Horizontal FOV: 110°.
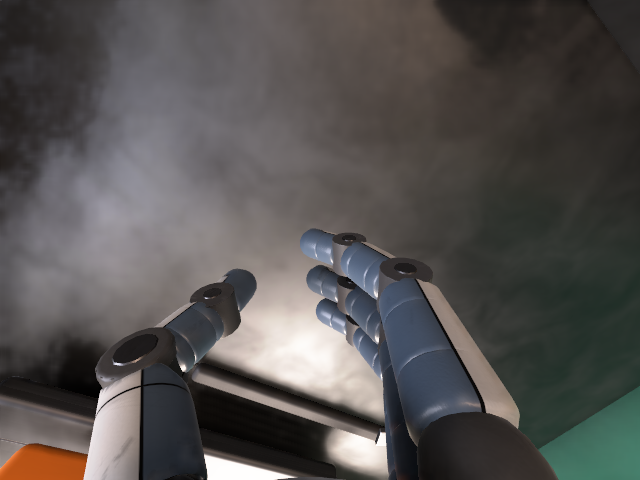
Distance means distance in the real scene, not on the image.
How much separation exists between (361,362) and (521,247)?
0.195 metres

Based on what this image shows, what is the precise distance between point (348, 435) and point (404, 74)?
0.404 m

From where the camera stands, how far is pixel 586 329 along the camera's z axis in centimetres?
25.3

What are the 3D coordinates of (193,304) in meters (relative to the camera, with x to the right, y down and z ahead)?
(-0.055, 0.028, 0.099)

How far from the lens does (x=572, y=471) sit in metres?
0.312

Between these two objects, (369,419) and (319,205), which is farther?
(369,419)

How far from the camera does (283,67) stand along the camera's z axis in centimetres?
14.5

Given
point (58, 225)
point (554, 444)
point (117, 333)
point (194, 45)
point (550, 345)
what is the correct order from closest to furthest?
point (194, 45) → point (58, 225) → point (117, 333) → point (550, 345) → point (554, 444)

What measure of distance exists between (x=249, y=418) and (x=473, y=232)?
1.072 ft

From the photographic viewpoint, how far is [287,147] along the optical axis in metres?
0.163

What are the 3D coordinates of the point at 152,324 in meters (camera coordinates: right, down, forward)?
(-0.160, 0.081, 0.216)

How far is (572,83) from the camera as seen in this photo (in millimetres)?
158

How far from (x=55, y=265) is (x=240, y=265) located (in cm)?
15.0

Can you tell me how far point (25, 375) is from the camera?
0.231m

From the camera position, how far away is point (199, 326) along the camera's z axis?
0.091 m

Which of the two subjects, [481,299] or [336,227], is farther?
[481,299]

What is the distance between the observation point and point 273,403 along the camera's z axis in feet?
0.827

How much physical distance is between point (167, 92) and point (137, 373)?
0.163 m

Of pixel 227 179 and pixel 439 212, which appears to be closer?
pixel 227 179

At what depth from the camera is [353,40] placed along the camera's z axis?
142mm

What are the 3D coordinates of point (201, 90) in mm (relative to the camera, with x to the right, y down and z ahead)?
(-77, -97, 147)

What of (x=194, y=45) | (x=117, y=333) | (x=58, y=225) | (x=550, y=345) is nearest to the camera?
(x=194, y=45)

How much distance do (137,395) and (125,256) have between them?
0.561ft
